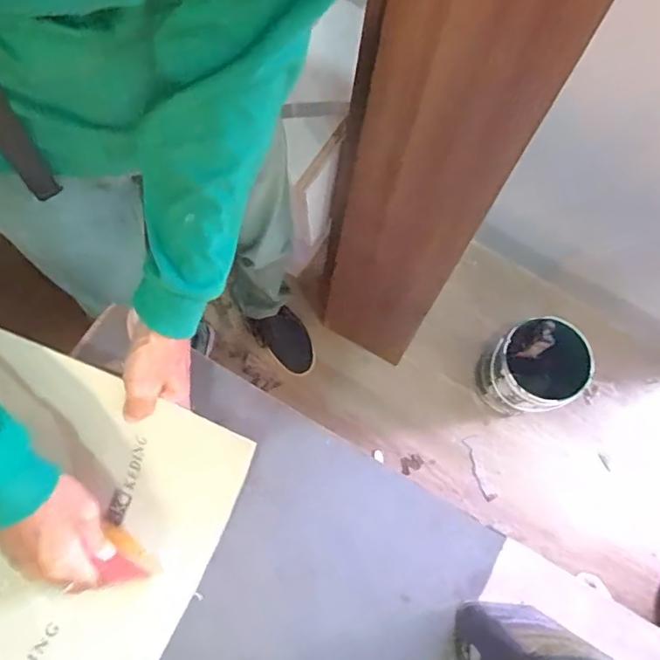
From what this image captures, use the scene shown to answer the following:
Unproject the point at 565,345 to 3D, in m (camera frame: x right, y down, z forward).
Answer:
(0.490, 0.032, 1.086)

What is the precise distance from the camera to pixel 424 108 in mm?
613

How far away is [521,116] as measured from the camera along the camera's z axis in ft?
1.85

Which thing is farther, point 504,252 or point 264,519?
point 504,252

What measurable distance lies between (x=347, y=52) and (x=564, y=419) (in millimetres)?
982

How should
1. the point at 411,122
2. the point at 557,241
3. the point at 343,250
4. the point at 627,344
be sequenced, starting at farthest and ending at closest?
the point at 557,241 > the point at 627,344 > the point at 343,250 > the point at 411,122

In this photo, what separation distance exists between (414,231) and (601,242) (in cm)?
70.4

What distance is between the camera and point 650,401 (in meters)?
1.31

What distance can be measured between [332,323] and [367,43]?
723 mm

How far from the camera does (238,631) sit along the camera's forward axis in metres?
0.54

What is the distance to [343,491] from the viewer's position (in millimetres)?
560

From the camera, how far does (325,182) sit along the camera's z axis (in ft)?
2.91

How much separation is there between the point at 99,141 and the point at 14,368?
8.89 inches

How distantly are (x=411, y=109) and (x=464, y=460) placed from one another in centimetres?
85.4

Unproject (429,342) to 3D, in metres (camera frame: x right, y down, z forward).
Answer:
(0.249, 0.032, 1.312)

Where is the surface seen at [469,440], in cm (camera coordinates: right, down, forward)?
(33.0, 26.2, 123.6)

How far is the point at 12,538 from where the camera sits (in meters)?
0.42

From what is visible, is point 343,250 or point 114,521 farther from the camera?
point 343,250

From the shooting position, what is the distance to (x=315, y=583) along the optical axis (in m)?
0.55

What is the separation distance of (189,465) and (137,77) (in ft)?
1.10

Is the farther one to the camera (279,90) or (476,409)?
(476,409)

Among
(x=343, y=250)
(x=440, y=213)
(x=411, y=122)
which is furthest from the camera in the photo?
(x=343, y=250)

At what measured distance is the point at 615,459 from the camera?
1255 millimetres
